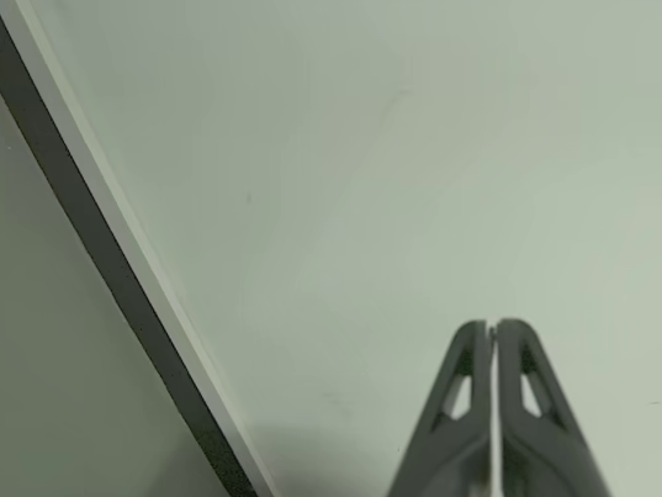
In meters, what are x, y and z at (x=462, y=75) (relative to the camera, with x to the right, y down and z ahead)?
(0.111, -0.149, 0.511)

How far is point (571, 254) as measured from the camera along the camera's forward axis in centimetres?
57.6

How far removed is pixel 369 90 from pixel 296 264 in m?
0.22

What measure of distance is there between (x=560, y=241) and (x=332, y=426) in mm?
416

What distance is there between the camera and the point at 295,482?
92.1cm

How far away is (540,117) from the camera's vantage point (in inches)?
20.04

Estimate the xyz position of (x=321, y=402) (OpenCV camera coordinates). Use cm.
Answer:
(-1.2, 19.9, 80.3)

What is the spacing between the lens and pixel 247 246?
0.69m

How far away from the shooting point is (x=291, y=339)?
75.3 cm

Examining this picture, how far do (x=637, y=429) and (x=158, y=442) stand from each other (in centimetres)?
57.3

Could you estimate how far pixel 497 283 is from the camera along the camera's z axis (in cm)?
62.1

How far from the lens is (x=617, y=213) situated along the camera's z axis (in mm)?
538

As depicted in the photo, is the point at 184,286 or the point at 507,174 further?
the point at 184,286

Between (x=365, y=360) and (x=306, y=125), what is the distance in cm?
30.2

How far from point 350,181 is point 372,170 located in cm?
2.7

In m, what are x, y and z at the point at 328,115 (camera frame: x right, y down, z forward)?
(-0.002, -0.122, 0.570)

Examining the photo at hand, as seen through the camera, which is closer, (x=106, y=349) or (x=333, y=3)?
(x=333, y=3)

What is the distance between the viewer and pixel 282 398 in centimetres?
82.0

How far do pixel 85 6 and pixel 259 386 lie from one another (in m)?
0.47

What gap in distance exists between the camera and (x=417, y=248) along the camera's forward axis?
2.050ft
